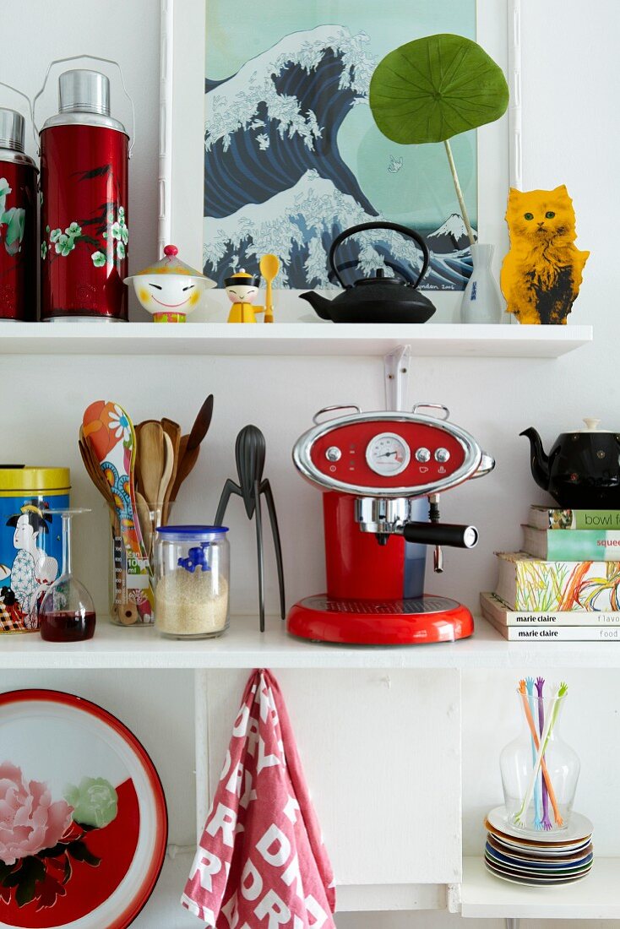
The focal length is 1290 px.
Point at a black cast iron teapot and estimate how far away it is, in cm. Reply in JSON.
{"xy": [375, 289], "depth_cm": 179.1}
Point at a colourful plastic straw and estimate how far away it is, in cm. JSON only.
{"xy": [542, 730], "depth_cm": 185.5}
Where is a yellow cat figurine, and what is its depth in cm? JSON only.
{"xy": [542, 257], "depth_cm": 182.5}
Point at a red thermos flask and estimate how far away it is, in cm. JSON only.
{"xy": [84, 203], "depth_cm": 181.5}
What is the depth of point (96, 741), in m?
1.953
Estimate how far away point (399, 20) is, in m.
1.966
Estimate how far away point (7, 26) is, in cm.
197.4
